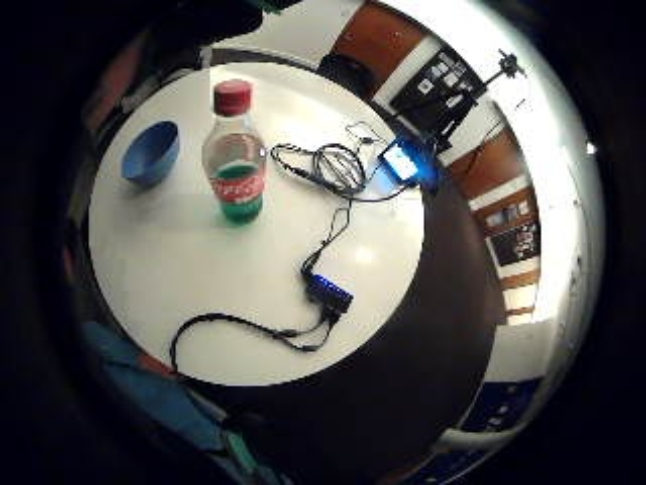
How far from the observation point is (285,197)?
30.5 cm

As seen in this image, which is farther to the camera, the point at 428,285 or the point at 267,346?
the point at 428,285

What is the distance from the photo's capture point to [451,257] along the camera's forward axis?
5.475ft

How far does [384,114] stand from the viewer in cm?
218.3

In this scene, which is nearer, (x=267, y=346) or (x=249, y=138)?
(x=249, y=138)

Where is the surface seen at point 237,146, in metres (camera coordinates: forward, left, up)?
(0.108, 0.078, 0.076)

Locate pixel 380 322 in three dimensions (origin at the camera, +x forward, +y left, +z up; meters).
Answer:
(0.298, -0.117, -0.197)

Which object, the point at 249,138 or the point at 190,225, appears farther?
the point at 190,225

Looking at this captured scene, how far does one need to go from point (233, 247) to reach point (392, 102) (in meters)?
3.15

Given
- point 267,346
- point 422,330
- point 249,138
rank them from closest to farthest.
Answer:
point 249,138
point 267,346
point 422,330

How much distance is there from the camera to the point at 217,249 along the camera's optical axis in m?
0.22

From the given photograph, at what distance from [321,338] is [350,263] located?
158mm

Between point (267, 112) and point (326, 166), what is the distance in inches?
10.56

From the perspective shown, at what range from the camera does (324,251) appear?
0.30 metres

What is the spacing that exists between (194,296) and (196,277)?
0.03 m

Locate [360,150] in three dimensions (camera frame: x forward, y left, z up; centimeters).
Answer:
(44.7, -10.4, 26.8)

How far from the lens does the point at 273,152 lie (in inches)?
12.83

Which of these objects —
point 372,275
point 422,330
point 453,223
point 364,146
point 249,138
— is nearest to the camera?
point 249,138

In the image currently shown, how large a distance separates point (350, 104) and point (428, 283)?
1679mm

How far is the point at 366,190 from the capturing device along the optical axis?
39.9 centimetres

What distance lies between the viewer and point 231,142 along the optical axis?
102 mm

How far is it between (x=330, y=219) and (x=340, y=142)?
26.9 centimetres

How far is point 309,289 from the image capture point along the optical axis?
0.828 ft
